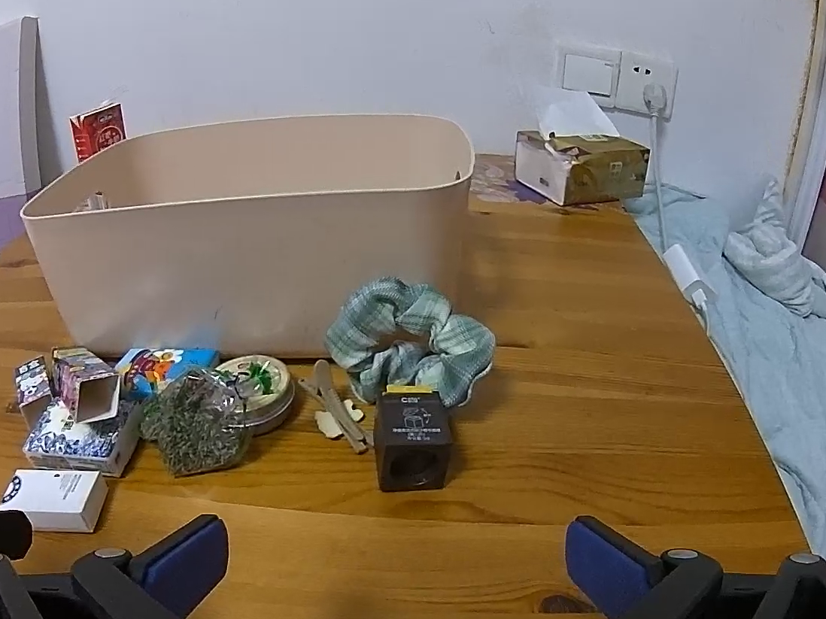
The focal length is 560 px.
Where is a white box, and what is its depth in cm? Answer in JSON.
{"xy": [56, 501], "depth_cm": 23.2}
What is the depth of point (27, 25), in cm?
54.8
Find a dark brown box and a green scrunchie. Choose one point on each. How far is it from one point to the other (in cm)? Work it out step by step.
Dark brown box: pixel (414, 441), depth ~ 25.0 cm
Green scrunchie: pixel (410, 341), depth ~ 30.3 cm
Offset across the image ~ 4.8 cm
Depth offset = 30.3 - 25.0 = 5.3 cm
Total distance = sqrt(offset across the image**2 + depth offset**2) = sqrt(4.8**2 + 5.3**2) = 7.2 cm
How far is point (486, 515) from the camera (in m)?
0.255
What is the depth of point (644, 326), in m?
0.388
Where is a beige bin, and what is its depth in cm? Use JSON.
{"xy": [259, 255], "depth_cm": 29.4}
